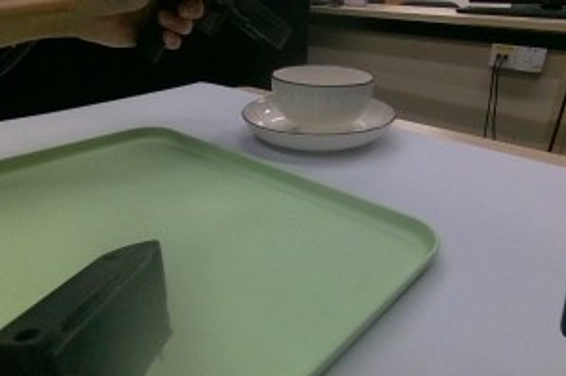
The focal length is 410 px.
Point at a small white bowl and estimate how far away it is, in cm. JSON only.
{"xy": [321, 92], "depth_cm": 42.1}
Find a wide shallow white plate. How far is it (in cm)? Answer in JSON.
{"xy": [337, 141], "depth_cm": 42.4}
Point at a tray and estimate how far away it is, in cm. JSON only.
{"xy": [295, 259], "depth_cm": 27.8}
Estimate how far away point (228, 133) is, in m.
0.499
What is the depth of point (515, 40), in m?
1.339
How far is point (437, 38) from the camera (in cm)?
148.9
